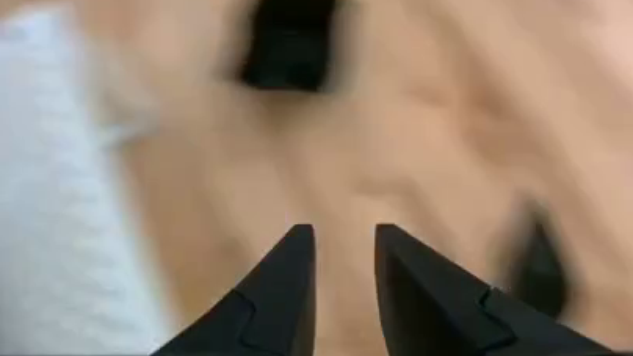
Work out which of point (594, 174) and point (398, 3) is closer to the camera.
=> Going with point (594, 174).
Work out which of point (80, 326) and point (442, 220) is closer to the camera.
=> Going with point (80, 326).
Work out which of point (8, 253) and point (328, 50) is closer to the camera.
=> Going with point (8, 253).
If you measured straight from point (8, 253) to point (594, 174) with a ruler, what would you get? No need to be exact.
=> Straight line: 37 cm.
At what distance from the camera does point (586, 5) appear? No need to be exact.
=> About 41 cm.
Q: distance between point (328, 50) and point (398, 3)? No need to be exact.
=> They're about 8 cm apart.
